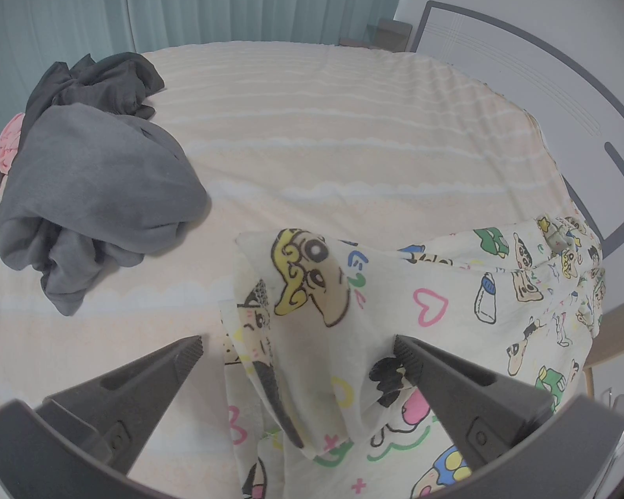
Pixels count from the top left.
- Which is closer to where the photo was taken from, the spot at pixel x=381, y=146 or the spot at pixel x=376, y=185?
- I'd say the spot at pixel x=376, y=185.
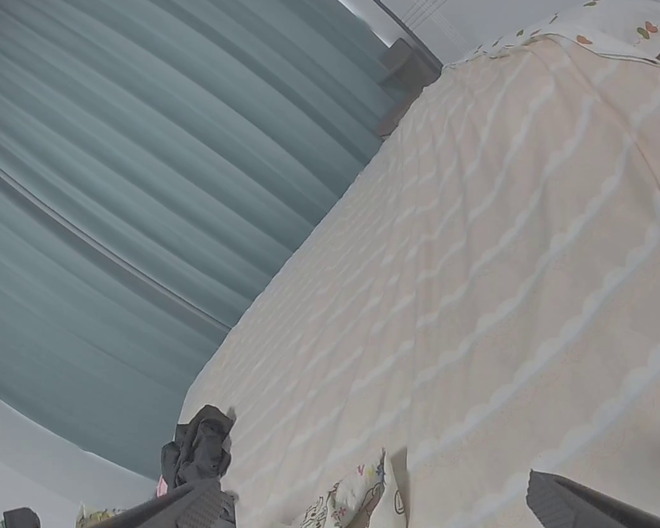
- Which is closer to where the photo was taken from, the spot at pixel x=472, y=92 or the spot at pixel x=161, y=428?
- I'd say the spot at pixel x=472, y=92.
